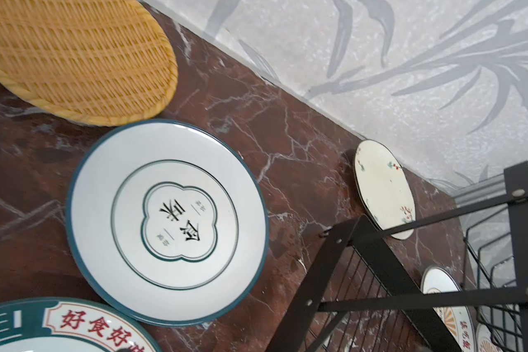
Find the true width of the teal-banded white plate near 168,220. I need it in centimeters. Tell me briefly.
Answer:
roughly 19.7 cm
